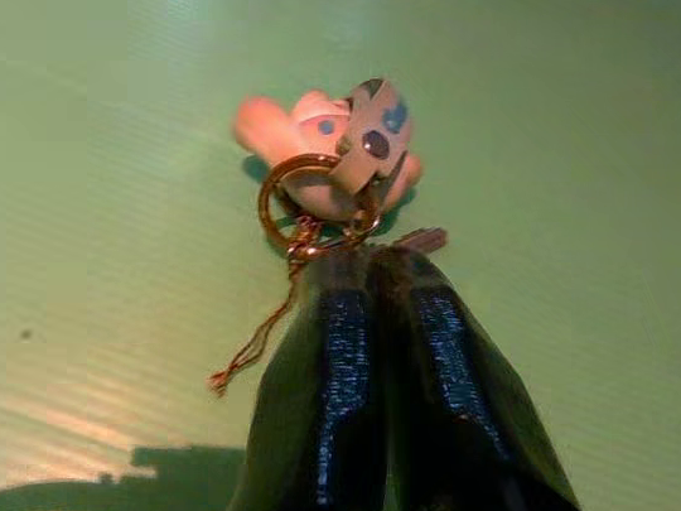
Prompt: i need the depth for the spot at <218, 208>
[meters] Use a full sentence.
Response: Relative to the camera, the spot at <218, 208> sits at a depth of 0.130 metres.

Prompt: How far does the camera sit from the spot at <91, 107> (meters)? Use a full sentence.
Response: From the look of it, the spot at <91, 107> is 0.136 metres from the camera.

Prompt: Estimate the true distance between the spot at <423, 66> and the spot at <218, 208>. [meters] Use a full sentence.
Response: A straight line from the spot at <423, 66> to the spot at <218, 208> would be 0.100 metres long.

